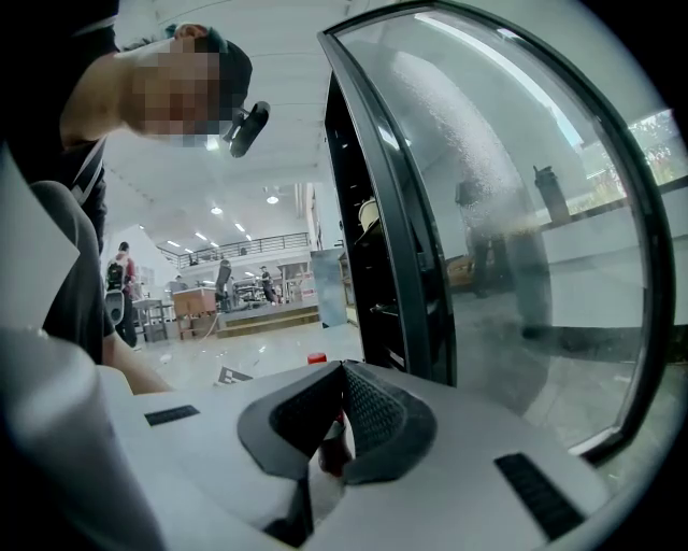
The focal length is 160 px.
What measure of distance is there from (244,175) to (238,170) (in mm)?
173

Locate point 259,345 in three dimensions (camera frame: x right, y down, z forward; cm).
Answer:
(-79.5, 64.7, 137.5)

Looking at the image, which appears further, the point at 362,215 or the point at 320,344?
the point at 320,344

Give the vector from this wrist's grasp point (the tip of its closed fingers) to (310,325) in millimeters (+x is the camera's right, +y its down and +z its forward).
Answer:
(-409, 542, 1845)

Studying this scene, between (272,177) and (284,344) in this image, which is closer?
(284,344)

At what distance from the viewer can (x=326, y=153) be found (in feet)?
8.098

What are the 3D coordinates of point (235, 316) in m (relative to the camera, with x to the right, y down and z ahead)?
(-1.758, 0.642, 2.337)

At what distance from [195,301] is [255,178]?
2.559 m

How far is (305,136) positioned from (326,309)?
2.830 m

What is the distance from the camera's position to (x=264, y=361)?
1.012 metres

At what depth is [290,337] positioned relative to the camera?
60.95 inches

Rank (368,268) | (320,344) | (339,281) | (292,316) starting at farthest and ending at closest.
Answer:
(292,316)
(339,281)
(320,344)
(368,268)

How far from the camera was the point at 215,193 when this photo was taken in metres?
2.603

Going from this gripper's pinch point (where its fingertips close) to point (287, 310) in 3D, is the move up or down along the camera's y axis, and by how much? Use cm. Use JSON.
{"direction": "down", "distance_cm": 44.6}

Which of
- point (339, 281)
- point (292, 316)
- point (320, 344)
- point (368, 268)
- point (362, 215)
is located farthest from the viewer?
point (292, 316)

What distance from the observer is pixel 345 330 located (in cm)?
142.7

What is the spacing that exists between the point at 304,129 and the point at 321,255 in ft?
7.404

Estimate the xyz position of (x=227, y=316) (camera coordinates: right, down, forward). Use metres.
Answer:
(-1.974, 0.667, 2.381)

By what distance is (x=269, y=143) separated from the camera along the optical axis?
2175 mm

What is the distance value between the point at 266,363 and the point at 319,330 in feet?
2.286

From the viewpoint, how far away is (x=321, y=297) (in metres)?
1.670

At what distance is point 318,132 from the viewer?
2.202 m

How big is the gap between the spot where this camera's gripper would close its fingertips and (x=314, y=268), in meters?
1.621

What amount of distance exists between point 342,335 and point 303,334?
49.3cm

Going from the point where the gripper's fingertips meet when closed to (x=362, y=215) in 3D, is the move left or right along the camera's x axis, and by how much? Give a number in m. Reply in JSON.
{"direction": "right", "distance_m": 0.053}

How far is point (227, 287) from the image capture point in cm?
319.9

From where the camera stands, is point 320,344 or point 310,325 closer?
point 320,344
